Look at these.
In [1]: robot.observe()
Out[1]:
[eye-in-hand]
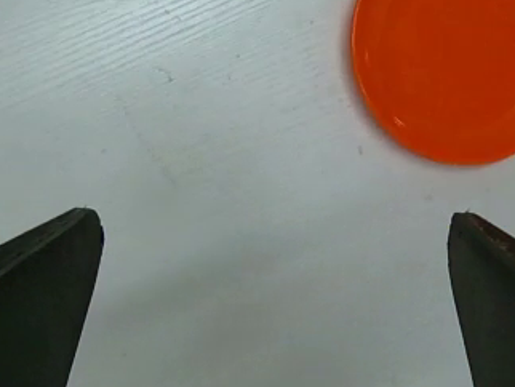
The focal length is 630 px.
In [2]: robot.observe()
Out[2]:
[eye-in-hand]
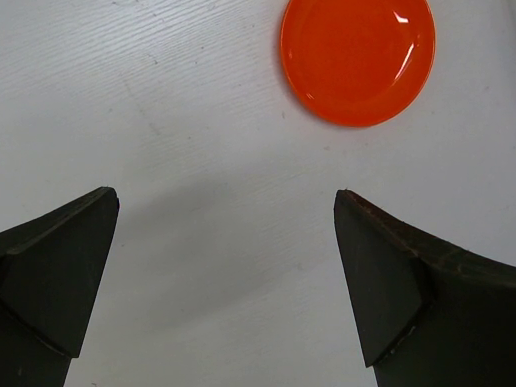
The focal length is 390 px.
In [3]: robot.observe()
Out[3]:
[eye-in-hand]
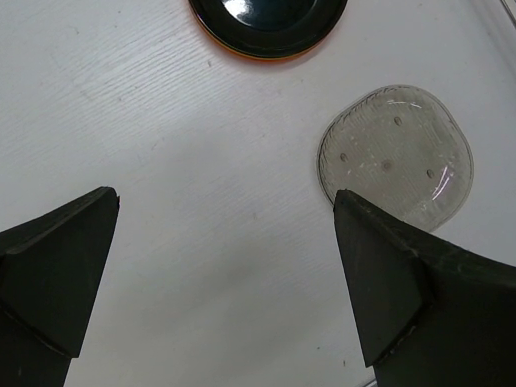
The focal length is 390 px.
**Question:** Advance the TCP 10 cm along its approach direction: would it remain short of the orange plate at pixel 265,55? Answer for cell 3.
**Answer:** yes

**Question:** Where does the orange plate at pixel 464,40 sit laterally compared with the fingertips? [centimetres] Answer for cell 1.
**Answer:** right by 11.2 cm

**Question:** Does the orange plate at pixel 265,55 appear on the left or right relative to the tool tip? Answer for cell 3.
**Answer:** right

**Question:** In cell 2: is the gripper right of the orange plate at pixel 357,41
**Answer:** no

